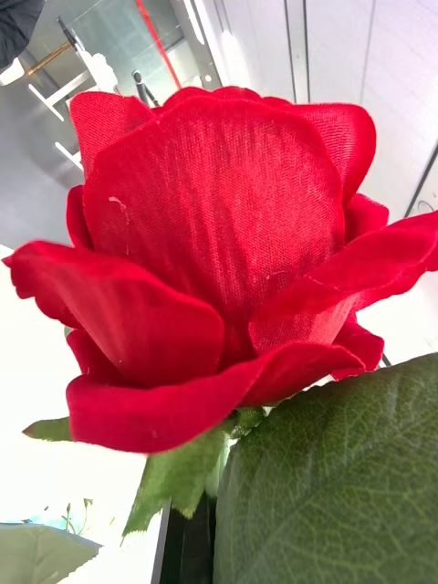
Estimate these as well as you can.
**Question:** Estimate how far point <76, 18> lies from point <157, 81> in the physical scene.
A) 4.3 ft
B) 2.0 ft
**Answer:** A)

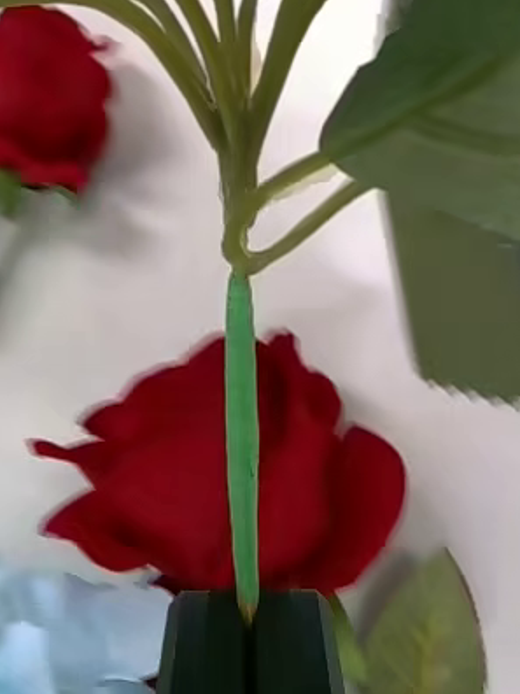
**Question:** Estimate how far point <13, 63> lies from point <260, 223> in the physical scene.
A) 0.2 ft
B) 0.5 ft
C) 0.3 ft
D) 0.8 ft
**Answer:** C)

